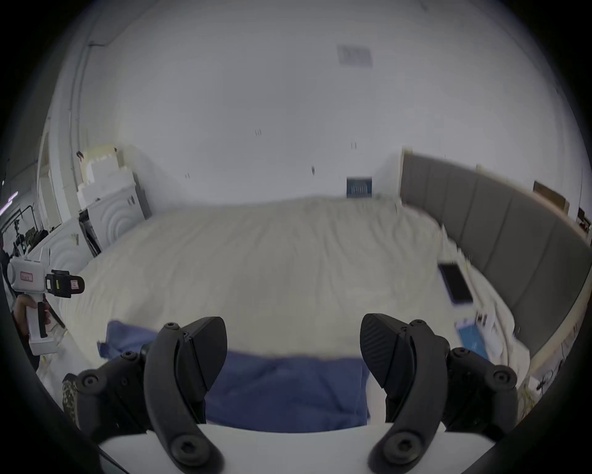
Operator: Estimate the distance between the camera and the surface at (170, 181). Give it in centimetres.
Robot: Approximately 120.8 centimeters
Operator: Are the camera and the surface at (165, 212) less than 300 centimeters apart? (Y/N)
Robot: Y
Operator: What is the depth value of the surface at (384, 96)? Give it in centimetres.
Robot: Approximately 79.2 centimeters
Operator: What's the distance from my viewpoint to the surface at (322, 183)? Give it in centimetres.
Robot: Approximately 114.2 centimeters
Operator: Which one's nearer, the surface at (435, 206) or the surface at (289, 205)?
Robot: The surface at (435, 206)
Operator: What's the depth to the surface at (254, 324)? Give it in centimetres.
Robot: Approximately 37.0 centimeters
